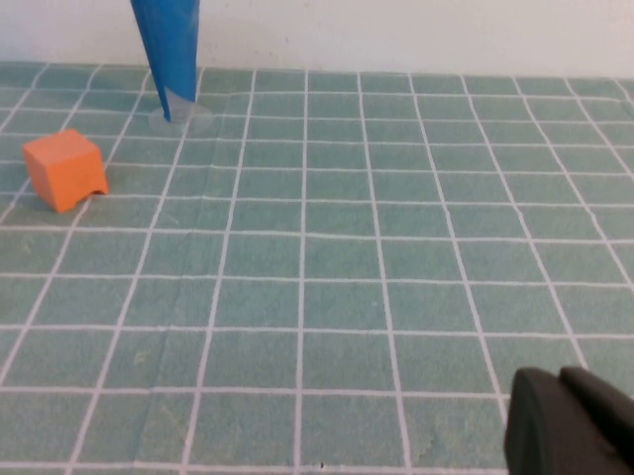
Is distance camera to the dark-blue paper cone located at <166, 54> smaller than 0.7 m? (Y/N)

Y

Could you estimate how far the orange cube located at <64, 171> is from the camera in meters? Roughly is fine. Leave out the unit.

0.39

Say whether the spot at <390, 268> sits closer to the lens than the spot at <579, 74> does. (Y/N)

Y

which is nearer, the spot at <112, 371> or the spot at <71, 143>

spot at <112, 371>

